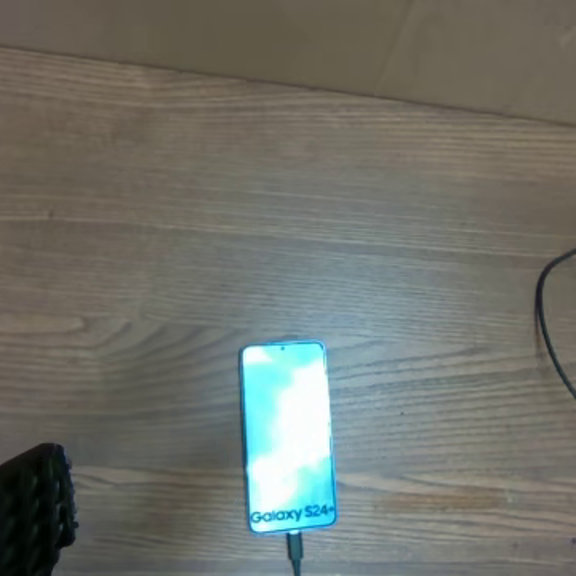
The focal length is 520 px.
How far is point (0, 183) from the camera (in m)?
0.468
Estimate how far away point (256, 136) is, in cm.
51.9
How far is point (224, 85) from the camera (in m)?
0.526
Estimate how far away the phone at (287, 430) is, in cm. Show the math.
True size ~ 15.8 cm
Endpoints: (283, 343), (293, 530)
Size in pixels = sqrt((293 - 283)**2 + (530 - 343)**2) = 187 px
Depth = focal length * true size / size in pixels = 520 * 15.8 / 187 = 43.9 cm
